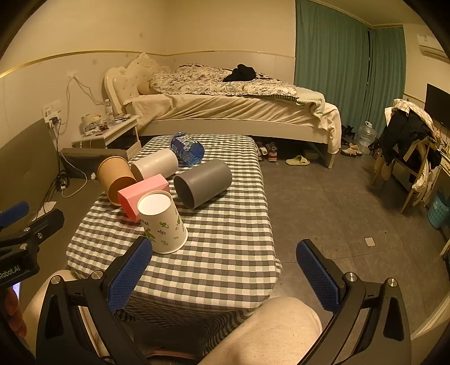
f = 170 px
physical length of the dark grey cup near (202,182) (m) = 0.117
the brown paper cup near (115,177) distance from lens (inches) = 11.6
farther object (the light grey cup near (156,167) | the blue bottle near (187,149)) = blue bottle
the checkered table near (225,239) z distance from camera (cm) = 27.7
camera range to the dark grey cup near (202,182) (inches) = 12.1
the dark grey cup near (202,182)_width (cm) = 6.8
